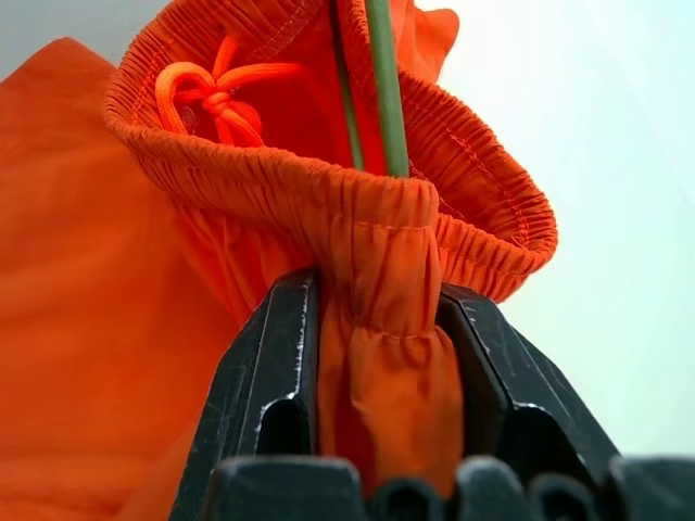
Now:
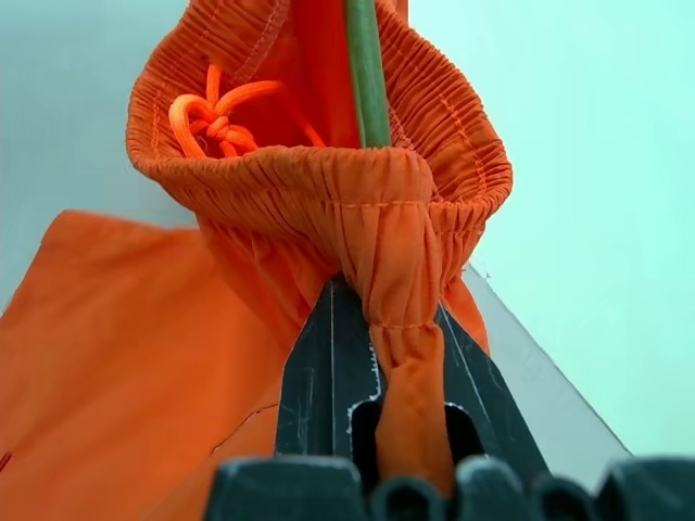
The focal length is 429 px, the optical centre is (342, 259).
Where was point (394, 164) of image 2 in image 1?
moved
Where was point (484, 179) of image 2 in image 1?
moved
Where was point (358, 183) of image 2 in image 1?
moved
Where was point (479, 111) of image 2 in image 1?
moved
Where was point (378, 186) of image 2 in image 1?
moved
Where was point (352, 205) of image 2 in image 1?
moved
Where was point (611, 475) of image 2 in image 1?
on the gripper
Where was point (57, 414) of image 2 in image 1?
out of view
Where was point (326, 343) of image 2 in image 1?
on the gripper
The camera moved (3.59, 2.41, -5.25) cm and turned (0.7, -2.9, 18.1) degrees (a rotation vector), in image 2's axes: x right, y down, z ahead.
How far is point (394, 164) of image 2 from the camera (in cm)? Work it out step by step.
Same point in image 1: it moved, so can't triangulate
Depth by eye: about 6.4 cm
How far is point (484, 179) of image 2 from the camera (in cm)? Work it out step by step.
Same point in image 1: it moved, so can't triangulate
Depth by eye: about 12.7 cm
